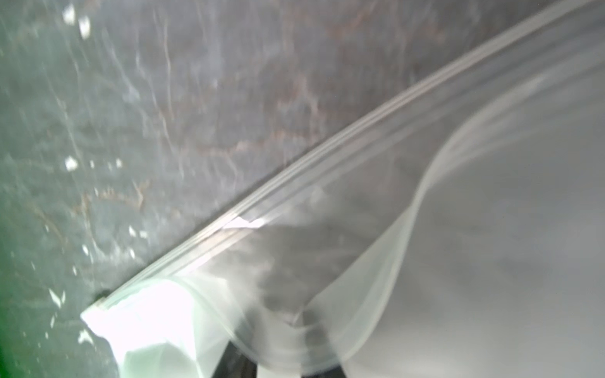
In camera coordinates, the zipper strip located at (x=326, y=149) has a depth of 0.077 m.
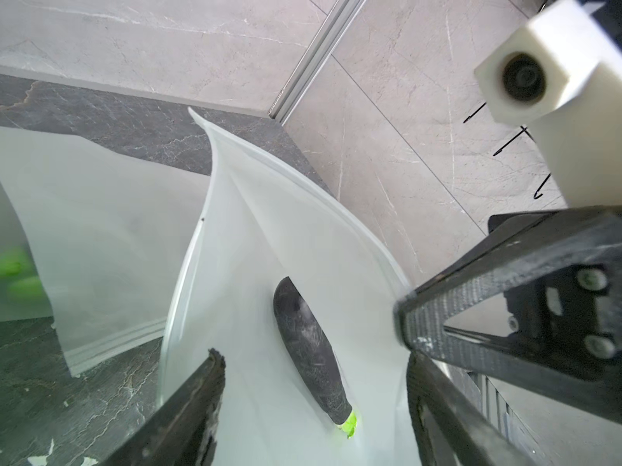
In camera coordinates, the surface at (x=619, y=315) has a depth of 0.081 m.
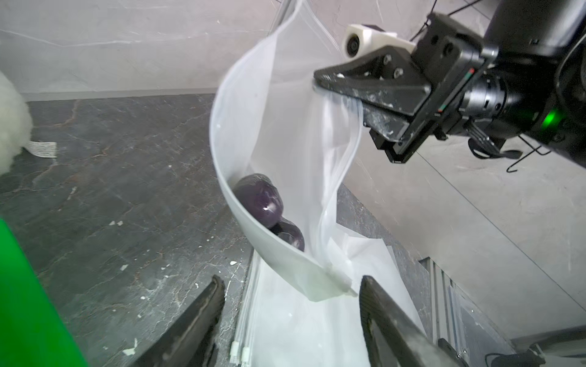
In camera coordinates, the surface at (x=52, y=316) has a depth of 0.120 m.
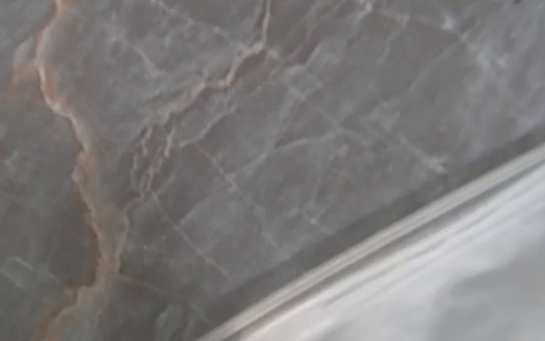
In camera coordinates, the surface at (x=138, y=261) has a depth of 0.082 m.
